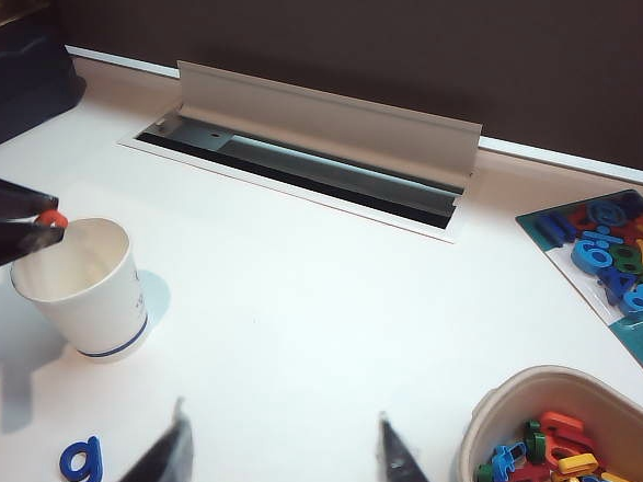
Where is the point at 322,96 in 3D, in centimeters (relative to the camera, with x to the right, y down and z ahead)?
(0.1, -15.5, 53.5)

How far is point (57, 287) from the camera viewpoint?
352 mm

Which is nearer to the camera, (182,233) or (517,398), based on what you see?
(517,398)

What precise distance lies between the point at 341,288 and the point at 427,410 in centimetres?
11.9

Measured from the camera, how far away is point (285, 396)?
1.116 feet

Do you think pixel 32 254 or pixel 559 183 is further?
pixel 559 183

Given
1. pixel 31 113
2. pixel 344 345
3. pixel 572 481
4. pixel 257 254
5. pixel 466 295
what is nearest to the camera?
pixel 572 481

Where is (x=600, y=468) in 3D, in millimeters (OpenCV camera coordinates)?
(162, 132, 289)

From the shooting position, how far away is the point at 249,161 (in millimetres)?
543

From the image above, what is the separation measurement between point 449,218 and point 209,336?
23.9 centimetres

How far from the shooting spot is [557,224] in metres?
0.44

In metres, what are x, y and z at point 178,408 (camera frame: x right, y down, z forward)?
(-0.096, 0.112, 0.338)

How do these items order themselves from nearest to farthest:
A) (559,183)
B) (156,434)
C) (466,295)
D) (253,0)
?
(156,434), (466,295), (559,183), (253,0)

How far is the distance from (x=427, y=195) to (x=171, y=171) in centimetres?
27.0

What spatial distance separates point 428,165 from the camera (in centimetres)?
51.8

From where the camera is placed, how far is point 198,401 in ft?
1.12

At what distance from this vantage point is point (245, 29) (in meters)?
0.56

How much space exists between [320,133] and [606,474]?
40.9 cm

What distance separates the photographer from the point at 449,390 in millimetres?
338

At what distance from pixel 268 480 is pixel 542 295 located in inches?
9.70

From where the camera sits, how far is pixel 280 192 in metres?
0.50

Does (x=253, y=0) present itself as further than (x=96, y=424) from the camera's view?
Yes

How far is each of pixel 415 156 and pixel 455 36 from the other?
0.12 m
